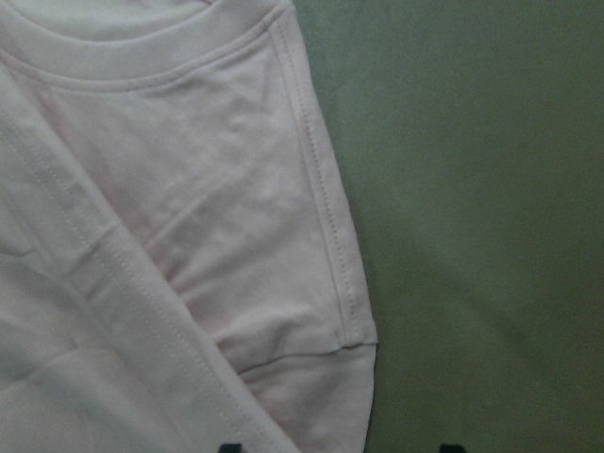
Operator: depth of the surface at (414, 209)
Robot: 0.166 m.
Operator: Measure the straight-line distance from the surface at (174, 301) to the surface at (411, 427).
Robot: 0.099 m.
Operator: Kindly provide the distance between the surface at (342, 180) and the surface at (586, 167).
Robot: 0.093 m.
